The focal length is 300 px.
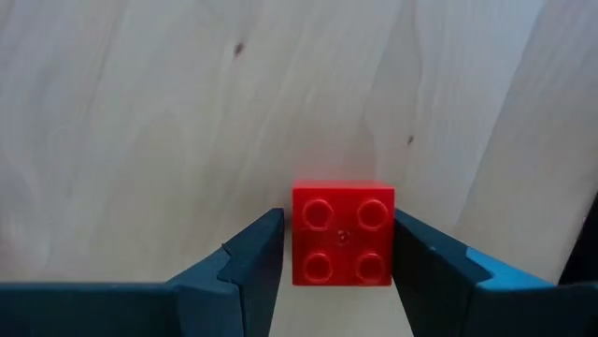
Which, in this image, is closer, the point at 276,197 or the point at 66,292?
the point at 66,292

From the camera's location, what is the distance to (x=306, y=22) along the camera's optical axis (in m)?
0.109

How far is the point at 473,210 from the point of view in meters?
0.119

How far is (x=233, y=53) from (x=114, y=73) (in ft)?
0.145

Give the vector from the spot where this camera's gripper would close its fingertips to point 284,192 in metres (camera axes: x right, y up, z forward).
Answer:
(-0.017, 0.011, 0.007)

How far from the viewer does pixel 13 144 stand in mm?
112

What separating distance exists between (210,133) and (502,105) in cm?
11.1

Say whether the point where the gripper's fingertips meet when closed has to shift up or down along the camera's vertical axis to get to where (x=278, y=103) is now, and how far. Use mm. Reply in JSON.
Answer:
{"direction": "up", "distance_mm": 44}

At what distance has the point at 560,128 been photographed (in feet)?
0.381

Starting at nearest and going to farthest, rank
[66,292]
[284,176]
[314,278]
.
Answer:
[66,292]
[314,278]
[284,176]

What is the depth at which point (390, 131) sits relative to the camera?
0.376ft

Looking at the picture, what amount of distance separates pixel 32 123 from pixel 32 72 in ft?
0.060

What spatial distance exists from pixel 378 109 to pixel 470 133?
0.037m

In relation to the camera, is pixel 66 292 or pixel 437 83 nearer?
pixel 66 292

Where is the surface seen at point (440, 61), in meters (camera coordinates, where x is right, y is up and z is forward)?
(0.052, 0.041, 0.112)

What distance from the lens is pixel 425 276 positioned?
7.3 cm

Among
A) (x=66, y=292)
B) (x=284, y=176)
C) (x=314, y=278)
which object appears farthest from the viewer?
(x=284, y=176)

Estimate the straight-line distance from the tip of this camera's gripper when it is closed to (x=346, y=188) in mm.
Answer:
19

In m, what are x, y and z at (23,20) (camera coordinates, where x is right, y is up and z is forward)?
(-0.099, 0.054, 0.107)

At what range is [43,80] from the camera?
4.31 inches

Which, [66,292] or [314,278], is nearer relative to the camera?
[66,292]

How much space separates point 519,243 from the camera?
4.77 inches

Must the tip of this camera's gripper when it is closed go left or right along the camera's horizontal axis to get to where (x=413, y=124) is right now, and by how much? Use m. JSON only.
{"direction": "right", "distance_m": 0.032}

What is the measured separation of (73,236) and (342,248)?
0.104m

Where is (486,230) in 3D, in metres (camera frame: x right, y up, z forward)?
(0.074, -0.024, 0.120)

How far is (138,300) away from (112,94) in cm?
10.1

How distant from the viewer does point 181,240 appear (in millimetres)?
117
